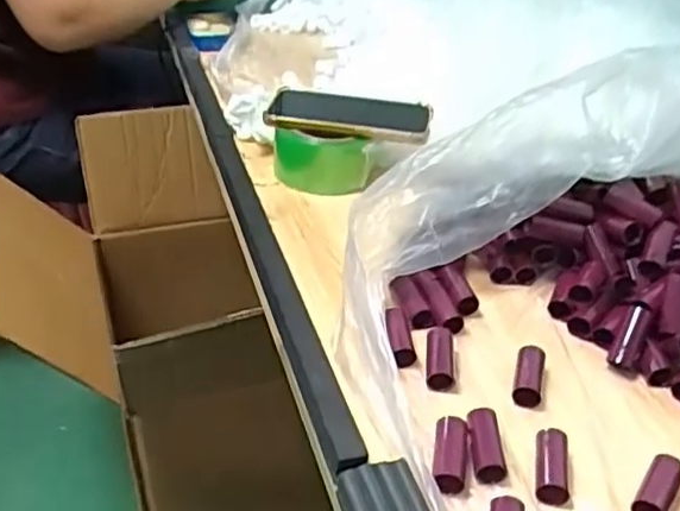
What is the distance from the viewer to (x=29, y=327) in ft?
3.123

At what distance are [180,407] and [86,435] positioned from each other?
0.493 m

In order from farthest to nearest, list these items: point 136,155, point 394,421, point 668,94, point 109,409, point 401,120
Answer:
point 109,409
point 136,155
point 401,120
point 668,94
point 394,421

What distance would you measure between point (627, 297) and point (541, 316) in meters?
0.072

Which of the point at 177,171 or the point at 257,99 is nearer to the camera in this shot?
the point at 257,99

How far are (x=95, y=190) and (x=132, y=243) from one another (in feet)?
0.309

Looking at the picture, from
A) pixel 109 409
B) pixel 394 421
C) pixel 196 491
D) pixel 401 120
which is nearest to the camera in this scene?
pixel 394 421

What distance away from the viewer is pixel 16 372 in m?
1.273

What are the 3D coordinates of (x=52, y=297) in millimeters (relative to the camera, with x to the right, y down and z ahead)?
(-373, 55, 930)

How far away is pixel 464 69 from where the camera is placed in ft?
3.860

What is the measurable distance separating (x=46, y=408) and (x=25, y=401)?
4.4 cm

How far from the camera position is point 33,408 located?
1.223m

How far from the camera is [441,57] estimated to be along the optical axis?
1.152m

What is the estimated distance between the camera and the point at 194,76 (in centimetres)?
97.2

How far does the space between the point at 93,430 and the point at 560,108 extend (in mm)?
939

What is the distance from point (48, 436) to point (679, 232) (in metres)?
1.012

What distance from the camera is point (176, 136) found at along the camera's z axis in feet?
3.256

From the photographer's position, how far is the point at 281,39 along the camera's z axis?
113.3 centimetres

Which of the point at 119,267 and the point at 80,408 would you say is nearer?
the point at 119,267

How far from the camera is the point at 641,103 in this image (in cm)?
64.0

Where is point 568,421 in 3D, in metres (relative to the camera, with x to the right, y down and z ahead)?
(0.160, 0.116, 0.506)

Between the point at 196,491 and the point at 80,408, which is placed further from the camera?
the point at 80,408

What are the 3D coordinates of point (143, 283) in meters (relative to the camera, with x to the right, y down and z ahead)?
(-0.298, 0.042, 1.085)
